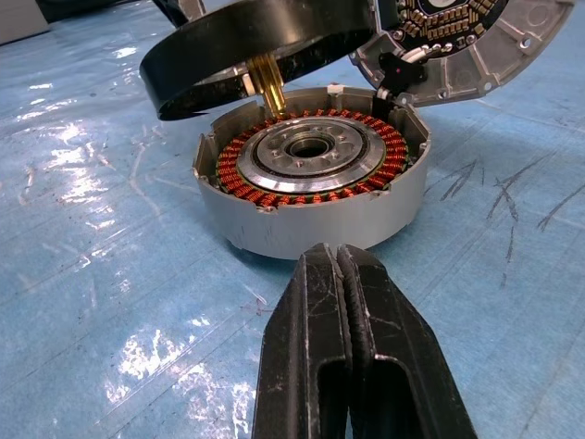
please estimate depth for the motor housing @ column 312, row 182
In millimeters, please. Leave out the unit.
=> 132
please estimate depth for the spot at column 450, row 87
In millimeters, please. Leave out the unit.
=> 146
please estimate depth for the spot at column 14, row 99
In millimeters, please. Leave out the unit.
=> 348
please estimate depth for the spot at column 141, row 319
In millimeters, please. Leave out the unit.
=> 125
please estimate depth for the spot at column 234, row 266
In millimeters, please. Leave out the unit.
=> 139
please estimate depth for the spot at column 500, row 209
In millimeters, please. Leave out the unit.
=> 147
